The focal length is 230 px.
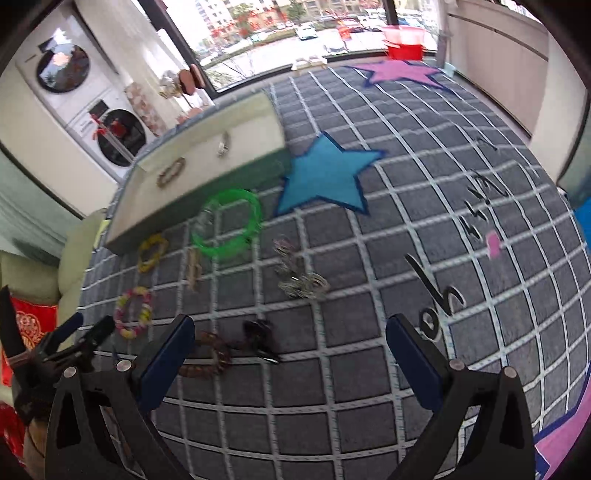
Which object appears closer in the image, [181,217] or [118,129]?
[181,217]

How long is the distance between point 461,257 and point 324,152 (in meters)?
0.173

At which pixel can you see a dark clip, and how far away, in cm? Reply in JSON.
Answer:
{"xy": [262, 338], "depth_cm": 15.1}

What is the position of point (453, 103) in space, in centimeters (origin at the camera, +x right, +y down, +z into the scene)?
(24.2, -21.8, 21.2)

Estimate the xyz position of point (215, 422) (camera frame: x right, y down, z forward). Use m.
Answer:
(-0.059, 0.136, 0.136)

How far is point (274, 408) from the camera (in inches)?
5.19

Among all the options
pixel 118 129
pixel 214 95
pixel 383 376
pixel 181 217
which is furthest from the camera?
pixel 214 95

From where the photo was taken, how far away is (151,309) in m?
0.208

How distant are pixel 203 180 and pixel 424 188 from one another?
0.258 m

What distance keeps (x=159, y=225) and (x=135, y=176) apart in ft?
0.680

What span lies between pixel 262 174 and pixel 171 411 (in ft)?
0.818

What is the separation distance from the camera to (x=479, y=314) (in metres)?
0.113

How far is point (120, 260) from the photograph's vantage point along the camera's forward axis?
0.272 m

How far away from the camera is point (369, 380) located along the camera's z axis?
0.403ft

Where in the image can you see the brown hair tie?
[207,355]

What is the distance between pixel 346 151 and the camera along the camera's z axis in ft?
0.724

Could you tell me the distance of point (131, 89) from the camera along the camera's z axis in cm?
111.9

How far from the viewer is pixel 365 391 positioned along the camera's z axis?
120mm
